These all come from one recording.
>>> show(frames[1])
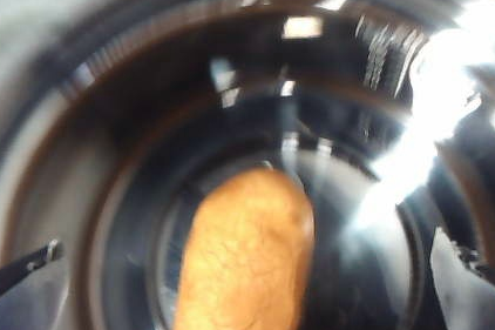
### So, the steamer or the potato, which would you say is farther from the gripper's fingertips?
The steamer

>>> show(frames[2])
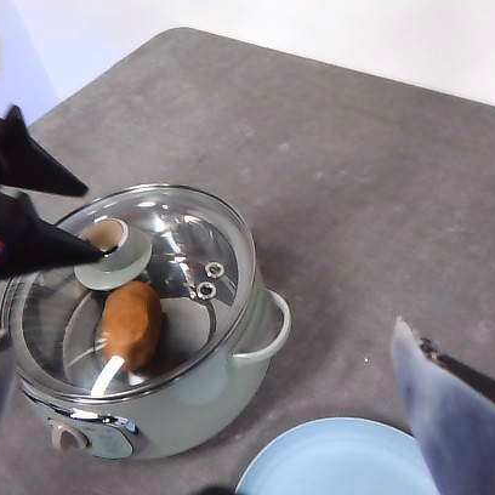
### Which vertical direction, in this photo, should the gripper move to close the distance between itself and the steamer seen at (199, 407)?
Down

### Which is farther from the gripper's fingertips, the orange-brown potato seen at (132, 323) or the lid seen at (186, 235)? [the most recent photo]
The lid

